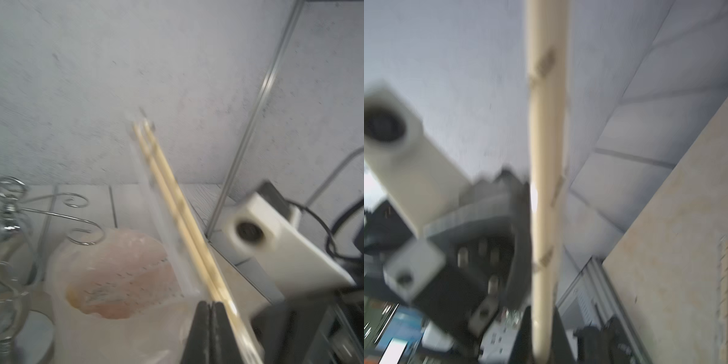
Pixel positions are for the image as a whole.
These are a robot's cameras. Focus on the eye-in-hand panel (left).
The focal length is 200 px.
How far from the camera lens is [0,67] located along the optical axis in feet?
1.208

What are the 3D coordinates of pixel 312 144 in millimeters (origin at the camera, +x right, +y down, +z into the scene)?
(446, -120, 651)

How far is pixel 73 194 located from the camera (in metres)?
0.523

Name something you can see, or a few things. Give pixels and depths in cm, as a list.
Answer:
- pinkish plastic bag (110, 277): 38.9 cm

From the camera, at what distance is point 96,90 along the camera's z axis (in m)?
0.455

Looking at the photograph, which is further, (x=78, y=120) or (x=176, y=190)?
(x=78, y=120)

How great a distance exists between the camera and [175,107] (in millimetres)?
577

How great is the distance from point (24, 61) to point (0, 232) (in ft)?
0.863

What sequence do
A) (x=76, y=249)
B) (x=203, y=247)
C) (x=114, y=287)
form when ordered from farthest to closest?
(x=114, y=287) → (x=76, y=249) → (x=203, y=247)

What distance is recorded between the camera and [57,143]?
46.0 centimetres

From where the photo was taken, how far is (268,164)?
30.25 inches

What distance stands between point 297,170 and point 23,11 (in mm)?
762

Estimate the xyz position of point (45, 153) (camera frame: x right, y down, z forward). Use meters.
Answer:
(-0.276, -0.052, 0.456)

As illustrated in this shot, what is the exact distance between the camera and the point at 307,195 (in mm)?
664

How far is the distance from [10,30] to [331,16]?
0.812 m

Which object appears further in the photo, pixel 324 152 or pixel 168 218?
pixel 324 152

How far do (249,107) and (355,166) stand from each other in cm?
39.3

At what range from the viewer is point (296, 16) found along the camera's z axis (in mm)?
659
